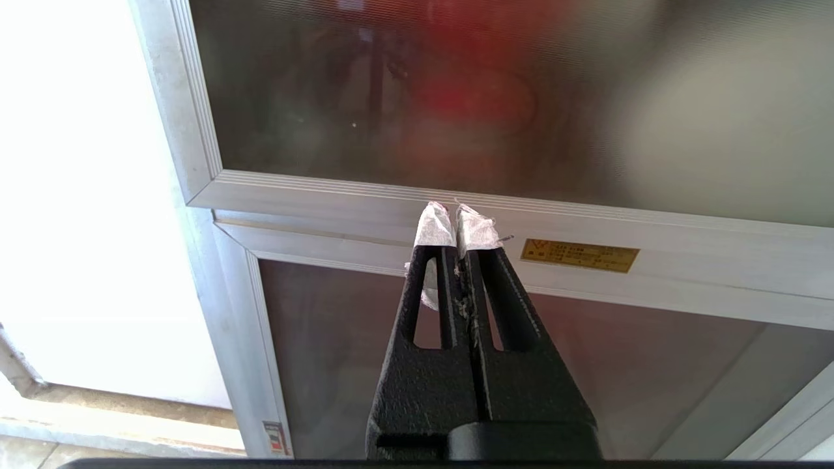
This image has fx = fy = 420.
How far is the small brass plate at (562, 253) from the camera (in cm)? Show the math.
Actual span ≈ 8.9 cm
Endpoints: (522, 250), (634, 261)
Span in pixels = √((634 - 522)² + (261 - 250)²) = 113 px
Distance = focal length · actual span / span in pixels = 420 · 8.9 / 113 = 33.1 cm
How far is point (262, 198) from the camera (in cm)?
32.6
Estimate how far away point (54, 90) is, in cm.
52.8
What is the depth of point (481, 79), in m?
0.28
